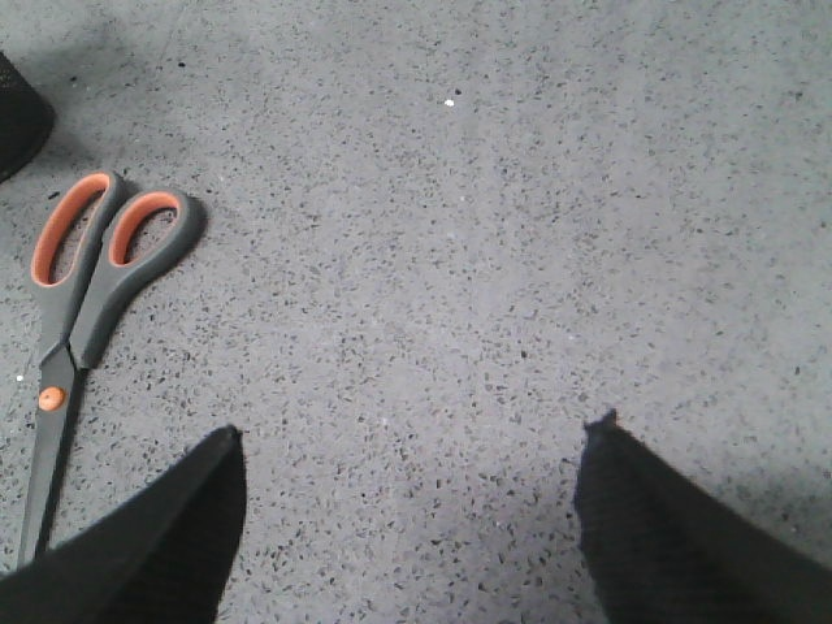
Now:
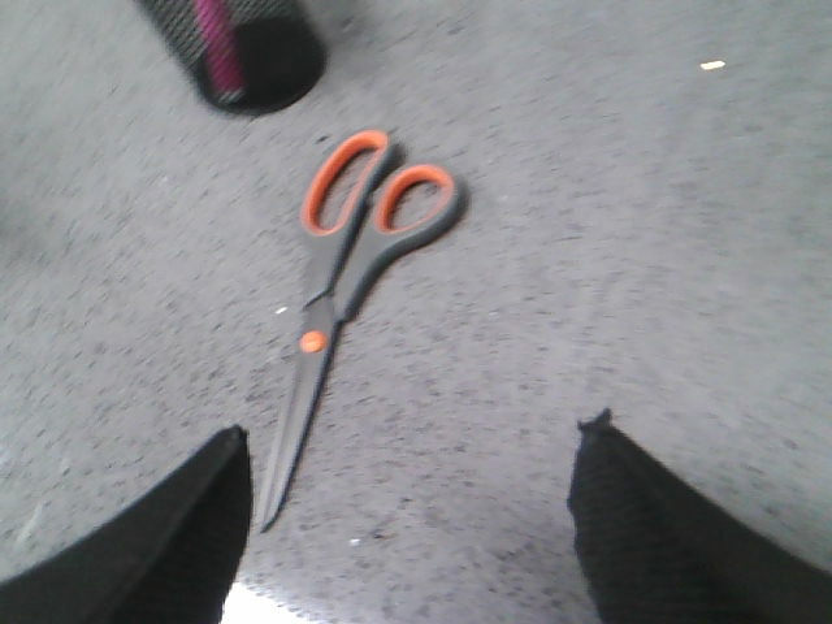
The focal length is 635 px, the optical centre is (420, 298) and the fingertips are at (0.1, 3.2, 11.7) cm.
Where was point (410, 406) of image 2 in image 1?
[165, 434]
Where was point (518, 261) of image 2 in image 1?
[260, 262]
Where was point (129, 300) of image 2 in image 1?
out of view
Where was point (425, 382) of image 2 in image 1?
[180, 405]
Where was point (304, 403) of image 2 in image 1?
[49, 466]
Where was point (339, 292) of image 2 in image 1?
[76, 339]
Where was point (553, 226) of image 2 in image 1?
[291, 221]
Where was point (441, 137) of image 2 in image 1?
[174, 164]
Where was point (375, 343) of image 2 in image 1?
[123, 382]
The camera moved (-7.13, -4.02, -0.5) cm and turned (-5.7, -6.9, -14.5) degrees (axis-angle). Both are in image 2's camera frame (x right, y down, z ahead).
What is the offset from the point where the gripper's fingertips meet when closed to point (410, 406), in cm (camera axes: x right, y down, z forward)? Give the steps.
Match in image 1: (165, 434)
Lens distortion: small
With the camera's turn undone = (165, 434) rotated by (5.7, 6.9, 14.5) degrees = (235, 311)
Parallax in x = 235 - 410 = -175 px
Pixels from centre = 235 - 420 = -185 px
Depth = (focal length × move right - pixels from centre × move ahead) / parallax = (635 × (-7.13) - (-185) × (-0.5)) / (-175) = (-4527.55 - 92.5) / (-175) = -4620.05 / (-175) = 26.4 cm
Right of the camera = (x - centre x) × depth / focal length = (410 - 420) × 26.4 / 635 = -0.4 cm
Down from the camera = (y - centre y) × depth / focal length = (406 - 298) × 26.4 / 635 = 4.5 cm
From the fingertips = (right, down, depth) - fingertips = (-0.4, 4.5, 26.4) - (0.1, 3.2, 11.7) = (-0.5, 1.3, 14.7) cm
Is that point where the fingertips would close? no
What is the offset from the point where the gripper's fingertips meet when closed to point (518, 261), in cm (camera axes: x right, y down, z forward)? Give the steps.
Match in image 1: (260, 262)
Lens distortion: small
With the camera's turn undone = (260, 262) rotated by (5.7, 6.9, 14.5) degrees = (359, 171)
Parallax in x = 359 - 518 = -159 px
Pixels from centre = 359 - 420 = -61 px
Depth = (focal length × move right - pixels from centre × move ahead) / parallax = (635 × (-7.13) - (-61) × (-0.5)) / (-159) = (-4527.55 - 30.5) / (-159) = -4558.05 / (-159) = 28.7 cm
Right of the camera = (x - centre x) × depth / focal length = (518 - 420) × 28.7 / 635 = 4.4 cm
Down from the camera = (y - centre y) × depth / focal length = (261 - 298) × 28.7 / 635 = -1.7 cm
From the fingertips = (right, down, depth) - fingertips = (4.4, -1.7, 28.7) - (0.1, 3.2, 11.7) = (4.3, -4.9, 17.0) cm
Is that point where the fingertips would close? no
